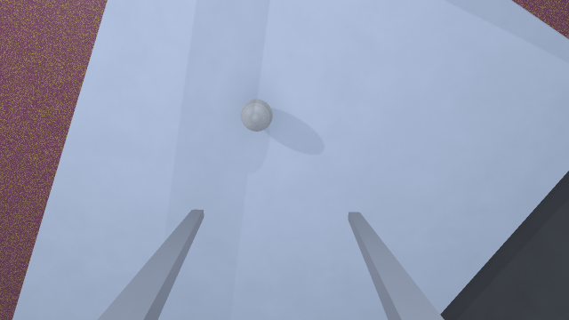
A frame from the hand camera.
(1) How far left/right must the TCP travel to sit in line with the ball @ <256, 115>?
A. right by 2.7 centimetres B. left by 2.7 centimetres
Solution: B
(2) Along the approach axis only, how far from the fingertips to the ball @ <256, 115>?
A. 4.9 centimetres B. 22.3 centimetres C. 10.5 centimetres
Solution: B
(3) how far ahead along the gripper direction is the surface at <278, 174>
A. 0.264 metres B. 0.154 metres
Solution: A
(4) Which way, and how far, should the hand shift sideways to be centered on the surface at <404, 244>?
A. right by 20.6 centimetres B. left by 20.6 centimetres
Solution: A
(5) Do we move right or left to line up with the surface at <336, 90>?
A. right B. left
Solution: A
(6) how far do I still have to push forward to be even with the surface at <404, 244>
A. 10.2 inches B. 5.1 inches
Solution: A
